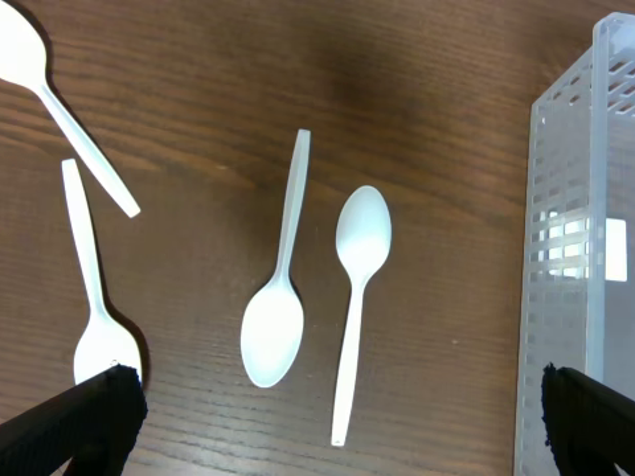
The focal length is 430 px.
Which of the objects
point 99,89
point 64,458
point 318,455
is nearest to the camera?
point 64,458

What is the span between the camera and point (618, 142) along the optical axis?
0.313 m

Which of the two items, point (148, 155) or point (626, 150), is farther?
point (626, 150)

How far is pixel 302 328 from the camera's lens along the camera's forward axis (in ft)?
0.918

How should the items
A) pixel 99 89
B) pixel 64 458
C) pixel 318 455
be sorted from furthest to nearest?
pixel 99 89 → pixel 318 455 → pixel 64 458

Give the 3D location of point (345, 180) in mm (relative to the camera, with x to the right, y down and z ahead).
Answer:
(20, -40, 296)

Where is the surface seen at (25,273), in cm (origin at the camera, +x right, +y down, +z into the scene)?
(-18.1, 2.2, 27.3)

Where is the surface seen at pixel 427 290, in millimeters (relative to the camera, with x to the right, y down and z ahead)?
(76, 36, 290)

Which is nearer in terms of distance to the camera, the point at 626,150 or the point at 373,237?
the point at 373,237

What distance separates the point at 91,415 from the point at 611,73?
0.322m

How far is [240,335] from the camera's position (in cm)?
27.8

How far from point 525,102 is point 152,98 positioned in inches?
10.55

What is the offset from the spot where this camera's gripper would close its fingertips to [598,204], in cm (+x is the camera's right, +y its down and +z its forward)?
(14.2, -5.1, 11.9)

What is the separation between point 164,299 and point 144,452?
93 millimetres

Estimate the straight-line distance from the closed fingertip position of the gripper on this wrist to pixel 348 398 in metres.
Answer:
0.193

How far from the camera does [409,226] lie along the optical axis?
0.968 feet

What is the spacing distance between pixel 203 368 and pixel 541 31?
349 mm

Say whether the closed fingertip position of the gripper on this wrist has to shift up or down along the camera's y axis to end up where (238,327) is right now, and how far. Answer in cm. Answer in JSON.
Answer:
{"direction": "down", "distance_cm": 2.3}

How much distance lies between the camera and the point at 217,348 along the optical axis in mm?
276

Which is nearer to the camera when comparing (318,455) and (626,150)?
(318,455)

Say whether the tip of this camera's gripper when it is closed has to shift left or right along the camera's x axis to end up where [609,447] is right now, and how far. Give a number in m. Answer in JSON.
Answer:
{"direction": "right", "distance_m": 0.046}

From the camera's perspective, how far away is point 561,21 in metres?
0.326

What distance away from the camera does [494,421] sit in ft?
0.924

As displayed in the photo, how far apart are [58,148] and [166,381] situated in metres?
0.165

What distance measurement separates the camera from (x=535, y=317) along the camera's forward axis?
27.4 cm

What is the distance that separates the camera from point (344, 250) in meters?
0.285

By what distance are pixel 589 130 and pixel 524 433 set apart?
0.633 ft
